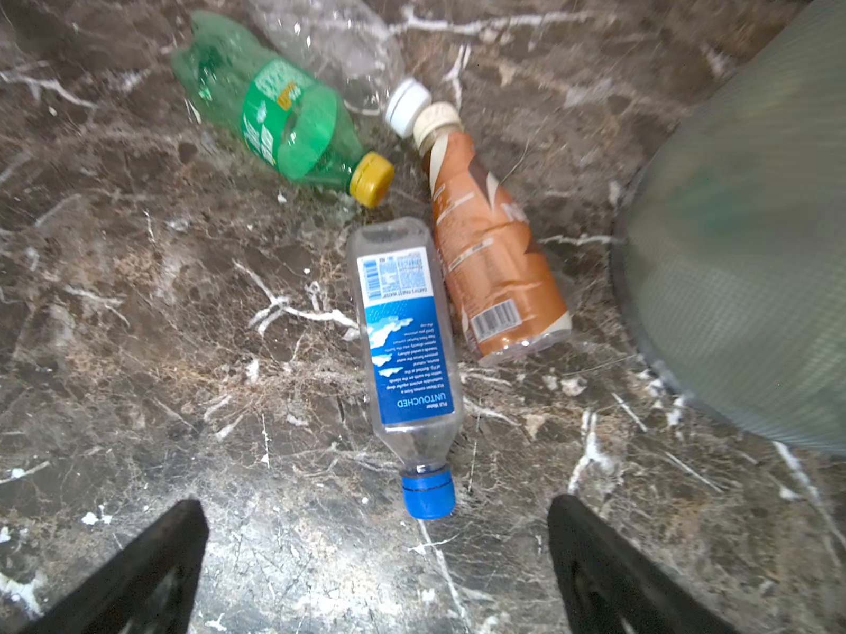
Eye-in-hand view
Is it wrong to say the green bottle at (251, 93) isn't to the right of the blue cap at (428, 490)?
No
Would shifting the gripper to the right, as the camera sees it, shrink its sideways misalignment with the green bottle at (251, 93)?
No
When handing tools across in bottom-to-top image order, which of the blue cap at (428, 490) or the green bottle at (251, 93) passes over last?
The green bottle
